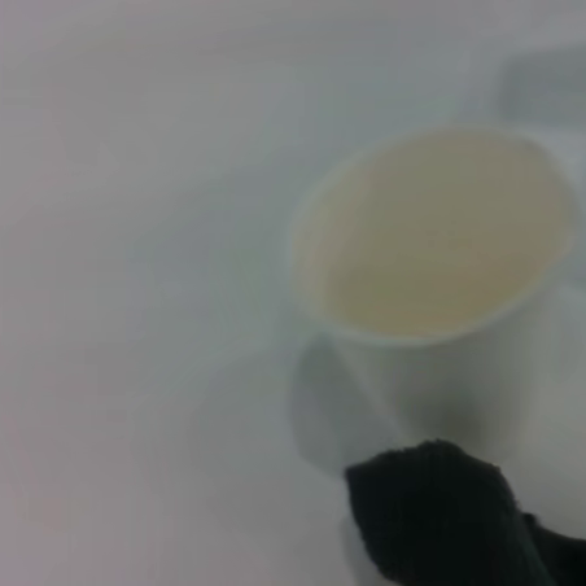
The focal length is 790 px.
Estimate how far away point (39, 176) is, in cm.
38.2
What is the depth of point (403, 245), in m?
0.233
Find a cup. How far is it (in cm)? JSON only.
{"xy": [431, 245], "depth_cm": 23.5}
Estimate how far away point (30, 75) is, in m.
0.442
